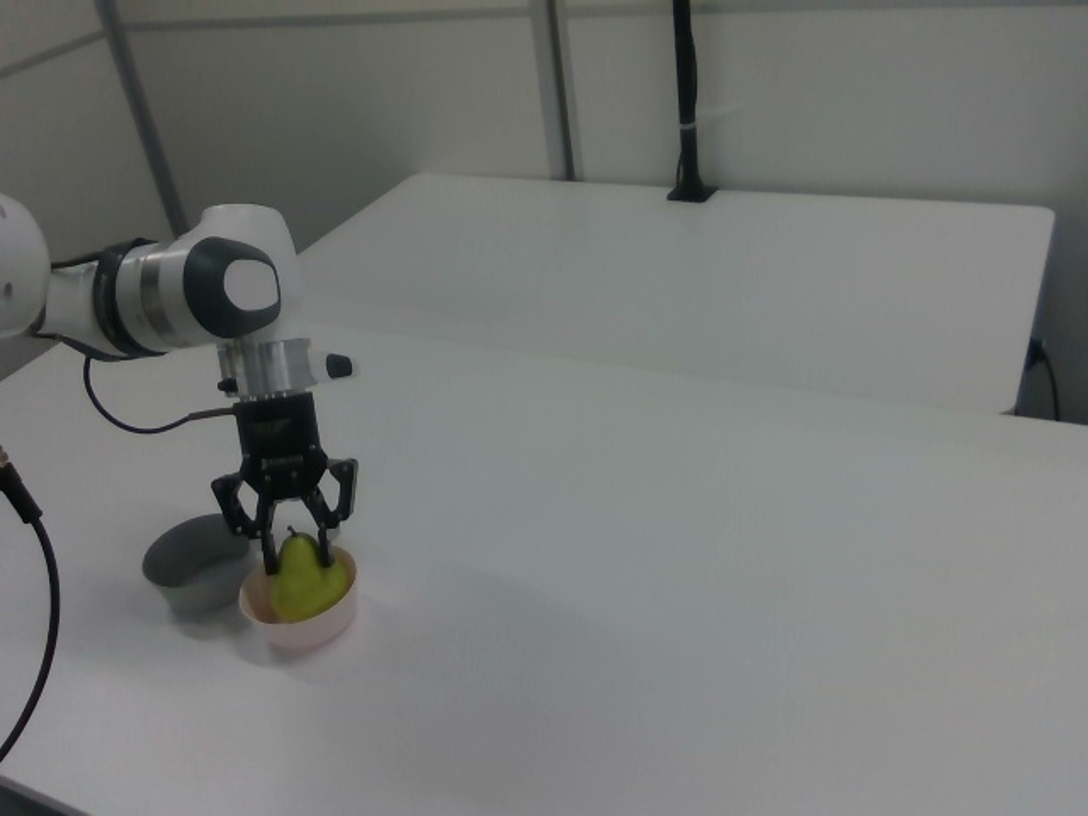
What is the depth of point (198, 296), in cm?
86.9
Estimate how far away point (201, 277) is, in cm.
87.0
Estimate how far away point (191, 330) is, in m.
0.885
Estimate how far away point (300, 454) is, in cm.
100.7
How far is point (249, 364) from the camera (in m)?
0.965
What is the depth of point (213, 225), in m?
0.928
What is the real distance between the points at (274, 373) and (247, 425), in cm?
5.9
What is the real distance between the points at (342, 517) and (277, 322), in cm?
20.0
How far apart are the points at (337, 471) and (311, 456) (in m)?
0.029
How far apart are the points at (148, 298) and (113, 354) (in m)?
0.093
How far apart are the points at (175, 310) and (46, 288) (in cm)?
16.1
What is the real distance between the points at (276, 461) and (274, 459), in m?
0.002
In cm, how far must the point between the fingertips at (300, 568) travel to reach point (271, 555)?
3.2
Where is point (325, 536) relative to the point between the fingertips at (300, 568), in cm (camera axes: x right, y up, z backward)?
2.8, 3.4, 1.0
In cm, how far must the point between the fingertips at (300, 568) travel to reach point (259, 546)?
4.6
